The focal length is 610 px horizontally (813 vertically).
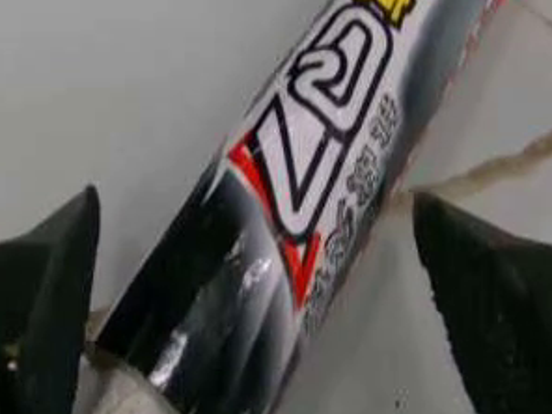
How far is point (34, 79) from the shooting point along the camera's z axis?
14.3 centimetres

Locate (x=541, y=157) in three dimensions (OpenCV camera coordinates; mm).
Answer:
(59, -8, 144)

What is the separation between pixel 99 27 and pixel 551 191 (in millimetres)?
110

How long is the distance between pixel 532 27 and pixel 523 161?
32 mm

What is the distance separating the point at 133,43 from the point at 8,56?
0.105ft

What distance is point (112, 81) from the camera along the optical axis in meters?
0.144

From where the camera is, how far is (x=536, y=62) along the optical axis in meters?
0.155

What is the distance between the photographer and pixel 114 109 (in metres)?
0.141

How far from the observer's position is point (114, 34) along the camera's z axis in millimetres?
150

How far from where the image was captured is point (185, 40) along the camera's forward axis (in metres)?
0.151

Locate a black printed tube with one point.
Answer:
(349, 129)

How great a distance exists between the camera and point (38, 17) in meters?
0.151

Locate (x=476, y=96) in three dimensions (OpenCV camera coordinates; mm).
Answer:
(47, -20, 150)

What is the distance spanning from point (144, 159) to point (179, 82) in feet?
0.061

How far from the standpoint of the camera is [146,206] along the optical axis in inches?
5.14
